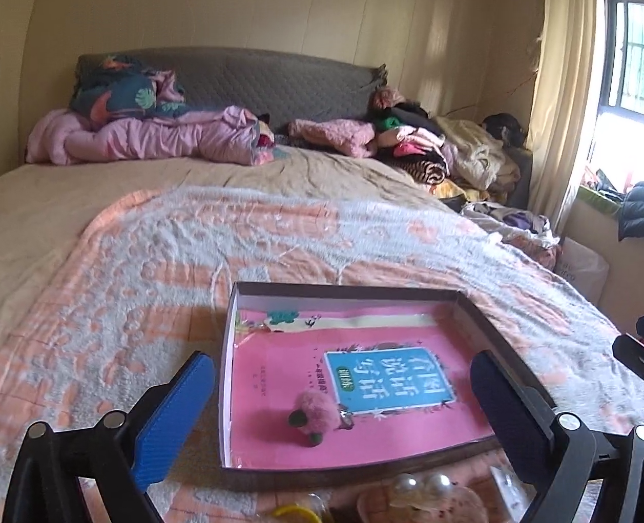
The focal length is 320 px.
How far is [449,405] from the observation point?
0.876 ft

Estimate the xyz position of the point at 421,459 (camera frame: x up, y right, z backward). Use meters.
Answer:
(-0.140, 0.069, -0.184)

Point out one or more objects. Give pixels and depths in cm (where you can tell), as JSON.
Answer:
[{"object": "pink fluffy pom-pom trinket", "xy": [318, 415], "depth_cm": 21.2}, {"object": "pearl clip", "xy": [423, 484], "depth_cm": 16.8}, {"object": "pink book", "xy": [290, 378], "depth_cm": 27.9}, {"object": "shallow cardboard box tray", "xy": [231, 352]}]

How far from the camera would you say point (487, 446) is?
20.7 centimetres

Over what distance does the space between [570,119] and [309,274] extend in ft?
5.98

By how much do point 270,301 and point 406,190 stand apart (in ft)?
2.88

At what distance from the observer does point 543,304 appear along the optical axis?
48.1 centimetres

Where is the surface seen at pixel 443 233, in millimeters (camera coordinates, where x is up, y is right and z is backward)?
(71, 303, -750)

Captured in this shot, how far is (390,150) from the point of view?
5.583 ft

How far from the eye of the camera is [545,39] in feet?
4.17

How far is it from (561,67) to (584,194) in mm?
810

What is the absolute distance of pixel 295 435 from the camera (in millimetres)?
224

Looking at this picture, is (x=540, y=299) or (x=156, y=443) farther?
(x=540, y=299)

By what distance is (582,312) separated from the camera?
46.4 cm

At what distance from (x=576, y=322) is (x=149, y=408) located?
0.63 metres

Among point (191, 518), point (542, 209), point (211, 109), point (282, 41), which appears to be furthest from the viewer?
point (282, 41)

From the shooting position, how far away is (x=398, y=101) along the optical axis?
1843 mm

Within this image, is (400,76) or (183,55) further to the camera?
(400,76)
